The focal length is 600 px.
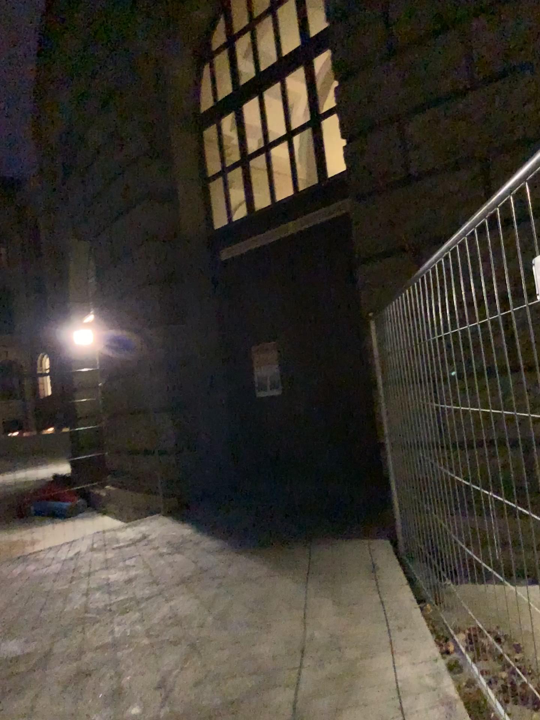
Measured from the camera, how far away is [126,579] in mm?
4414

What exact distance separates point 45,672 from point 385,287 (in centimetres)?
340

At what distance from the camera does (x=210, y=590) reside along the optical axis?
3.92 m

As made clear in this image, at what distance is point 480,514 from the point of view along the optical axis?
2.11m

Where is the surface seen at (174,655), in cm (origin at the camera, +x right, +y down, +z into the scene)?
(-48, 155, 307)

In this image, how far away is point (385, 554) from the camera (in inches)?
166

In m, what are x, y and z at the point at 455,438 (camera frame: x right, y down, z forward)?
(0.72, 0.34, 2.33)

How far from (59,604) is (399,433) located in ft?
8.43

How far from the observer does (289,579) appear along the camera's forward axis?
3.95 meters

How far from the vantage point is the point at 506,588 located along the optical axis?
1973mm

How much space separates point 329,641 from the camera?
3.02 m

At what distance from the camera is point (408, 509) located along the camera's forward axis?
3721 mm

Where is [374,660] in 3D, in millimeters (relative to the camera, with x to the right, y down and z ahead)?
(486, 1425, 2771)

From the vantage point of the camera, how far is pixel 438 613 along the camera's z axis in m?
2.90
